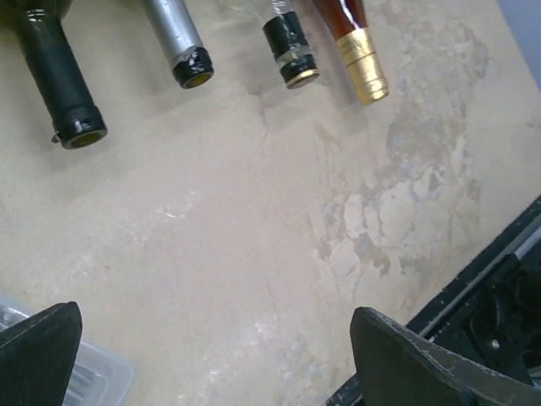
Suppose the wine bottle seen at (23, 4) is pushed on its right side, camera view. Does it slide toward the dark bottle seen at (186, 54)? -> no
Which image half, right or left, should the arm drop a lid in so it shares a side with the dark bottle seen at (186, 54)? -> left
Moving sideways at a steady speed, the wine bottle seen at (23, 4) would exit the picture slowest by heading which way, right or left? -> right
